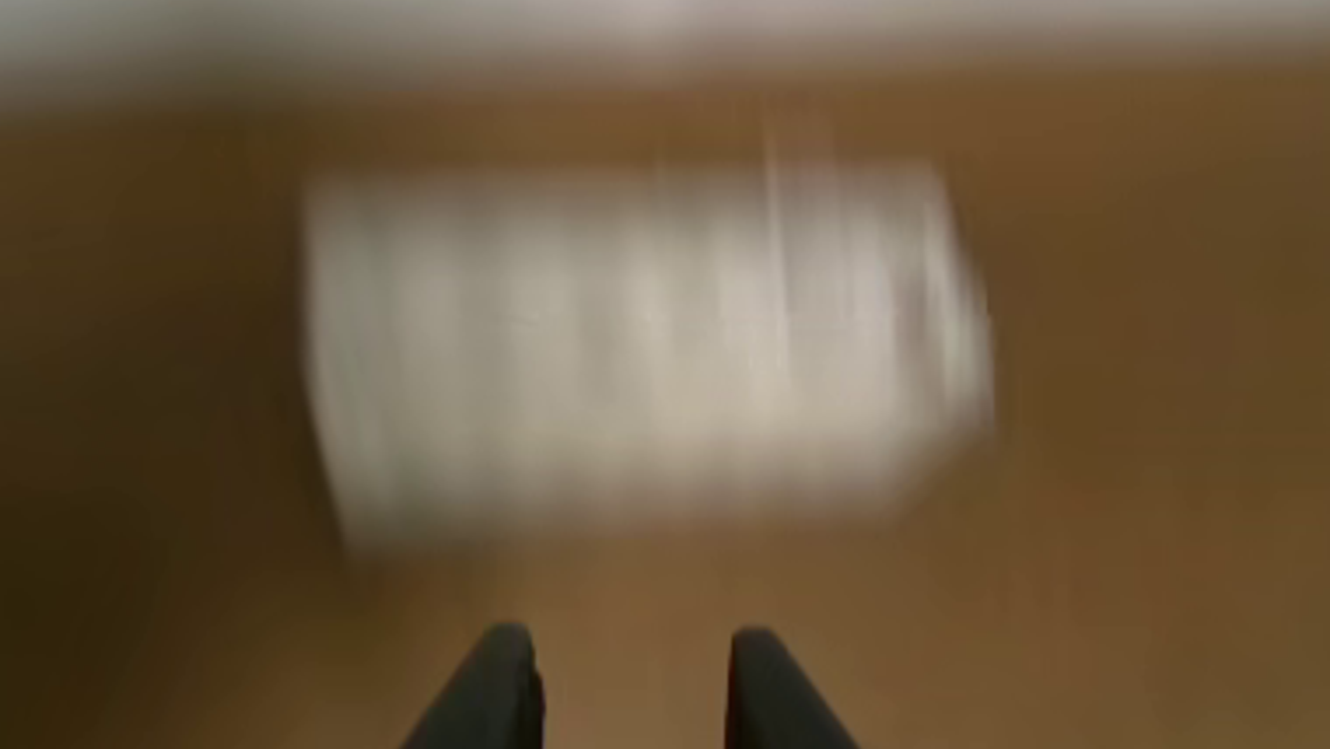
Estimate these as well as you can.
The camera depth at the white perforated plastic rack at x=631, y=348 is 385 mm.
End to end, the white perforated plastic rack at x=631, y=348 spans about 235 mm.
